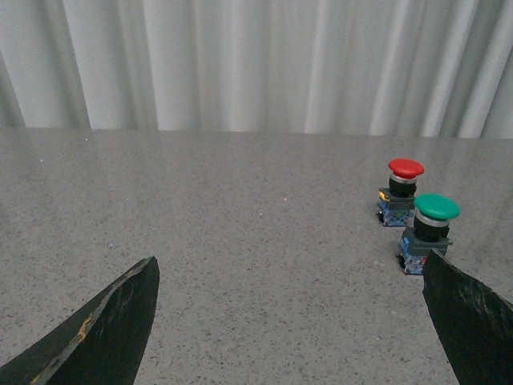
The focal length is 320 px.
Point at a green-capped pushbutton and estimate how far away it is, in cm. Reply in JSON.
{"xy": [435, 206], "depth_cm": 28.1}
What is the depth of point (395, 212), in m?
0.38
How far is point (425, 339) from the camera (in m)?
0.25
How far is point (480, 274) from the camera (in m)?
0.31
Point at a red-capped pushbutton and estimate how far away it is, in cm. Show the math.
Position in the image: (406, 168)
Opposite edges: (388, 165), (423, 171)
Span in pixels = √((423 − 388)² + (171 − 165)²) = 36 px
True span ≈ 3.7 cm
Depth = focal length × true span ÷ span in pixels = 320 × 3.7 ÷ 36 = 32.9 cm
